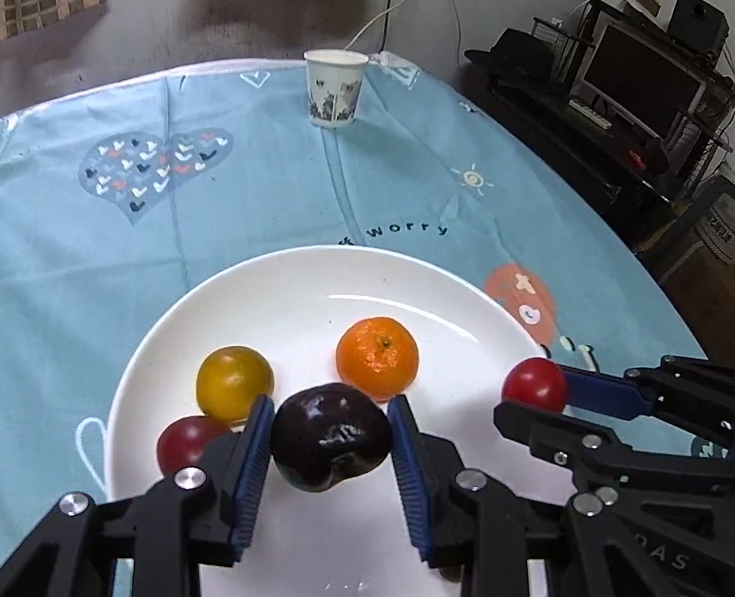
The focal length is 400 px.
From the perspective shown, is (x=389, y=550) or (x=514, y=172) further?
(x=514, y=172)

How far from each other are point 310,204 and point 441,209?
0.12m

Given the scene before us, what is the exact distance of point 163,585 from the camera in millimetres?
41

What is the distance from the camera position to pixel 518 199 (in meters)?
0.38

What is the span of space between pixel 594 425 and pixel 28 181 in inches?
19.46

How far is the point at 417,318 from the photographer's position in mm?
262

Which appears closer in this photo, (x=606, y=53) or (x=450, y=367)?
(x=450, y=367)

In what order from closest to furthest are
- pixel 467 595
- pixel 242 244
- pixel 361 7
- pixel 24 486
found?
pixel 467 595 → pixel 24 486 → pixel 242 244 → pixel 361 7

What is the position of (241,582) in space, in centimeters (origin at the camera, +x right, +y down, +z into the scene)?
(-5.6, 13.6, 14.7)

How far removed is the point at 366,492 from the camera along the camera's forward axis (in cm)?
19.2

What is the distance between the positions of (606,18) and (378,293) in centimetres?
152.5

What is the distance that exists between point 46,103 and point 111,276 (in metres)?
0.41

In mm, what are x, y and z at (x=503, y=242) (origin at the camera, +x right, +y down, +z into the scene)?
(123, -50, 342)

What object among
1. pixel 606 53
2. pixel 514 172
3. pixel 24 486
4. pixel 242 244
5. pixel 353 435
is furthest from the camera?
pixel 606 53

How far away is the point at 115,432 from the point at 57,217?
0.24 meters

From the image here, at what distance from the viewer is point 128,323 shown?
22.6cm

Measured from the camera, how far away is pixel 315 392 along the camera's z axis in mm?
112

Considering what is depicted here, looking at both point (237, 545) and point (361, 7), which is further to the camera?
point (361, 7)

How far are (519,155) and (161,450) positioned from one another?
18.45 inches

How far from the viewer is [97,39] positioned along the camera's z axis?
0.64 meters

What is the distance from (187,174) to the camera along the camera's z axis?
0.33 metres

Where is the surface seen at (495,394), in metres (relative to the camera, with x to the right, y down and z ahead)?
(0.083, 0.061, 0.241)

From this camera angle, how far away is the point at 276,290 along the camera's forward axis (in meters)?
0.24
